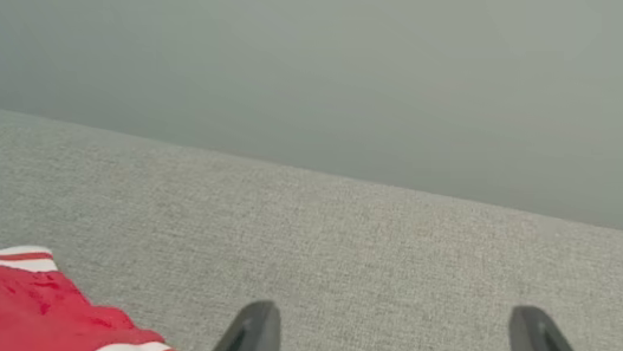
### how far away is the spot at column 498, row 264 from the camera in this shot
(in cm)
Roughly 30.7 cm

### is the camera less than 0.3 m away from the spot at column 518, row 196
No

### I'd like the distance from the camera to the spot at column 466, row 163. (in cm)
Roughly 54.4 cm

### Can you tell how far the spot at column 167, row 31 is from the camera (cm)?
Roughly 55.8 cm

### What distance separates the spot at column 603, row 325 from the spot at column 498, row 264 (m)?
Roughly 0.063 m

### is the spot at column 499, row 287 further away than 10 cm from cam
Yes

